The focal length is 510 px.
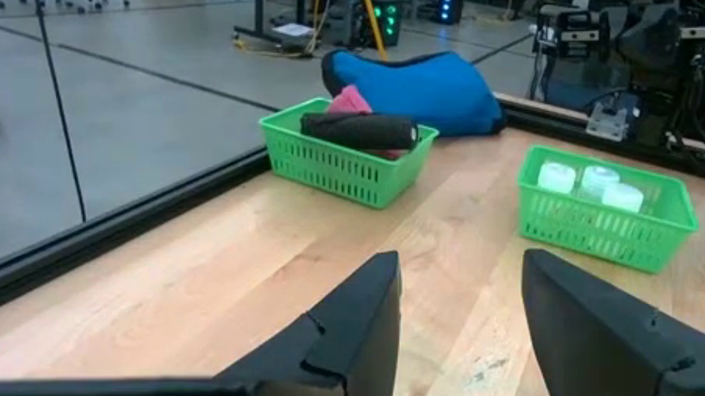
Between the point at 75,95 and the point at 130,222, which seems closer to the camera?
the point at 130,222

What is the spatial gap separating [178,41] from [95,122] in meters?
1.954

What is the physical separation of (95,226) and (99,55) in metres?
3.986

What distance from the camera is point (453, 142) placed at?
2.166 ft

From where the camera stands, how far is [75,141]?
8.359ft

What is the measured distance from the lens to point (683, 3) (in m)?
0.490

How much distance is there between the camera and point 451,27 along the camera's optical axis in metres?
5.101

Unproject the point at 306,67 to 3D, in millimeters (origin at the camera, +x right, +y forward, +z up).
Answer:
(-362, 4167, 1066)

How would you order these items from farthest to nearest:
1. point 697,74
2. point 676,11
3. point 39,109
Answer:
point 39,109 > point 697,74 > point 676,11

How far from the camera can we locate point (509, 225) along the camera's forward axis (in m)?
0.477

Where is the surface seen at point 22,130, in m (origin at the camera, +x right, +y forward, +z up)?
(-1.591, 2.649, 0.335)

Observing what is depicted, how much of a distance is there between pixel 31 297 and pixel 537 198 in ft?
1.243

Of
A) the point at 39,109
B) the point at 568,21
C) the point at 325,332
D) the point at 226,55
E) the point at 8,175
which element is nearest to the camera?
the point at 325,332

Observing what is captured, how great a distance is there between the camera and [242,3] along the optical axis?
219.85 inches

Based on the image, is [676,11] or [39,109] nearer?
[676,11]

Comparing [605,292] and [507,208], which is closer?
[605,292]

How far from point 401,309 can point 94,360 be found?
7.44 inches

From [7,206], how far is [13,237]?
0.770ft

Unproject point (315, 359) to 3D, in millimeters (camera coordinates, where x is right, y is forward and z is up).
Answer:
(-4, 63, -20)

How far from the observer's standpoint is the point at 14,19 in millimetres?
4398

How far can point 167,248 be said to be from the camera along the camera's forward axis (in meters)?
0.410

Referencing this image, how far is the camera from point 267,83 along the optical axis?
144.18 inches

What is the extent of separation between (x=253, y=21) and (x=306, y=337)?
17.763ft
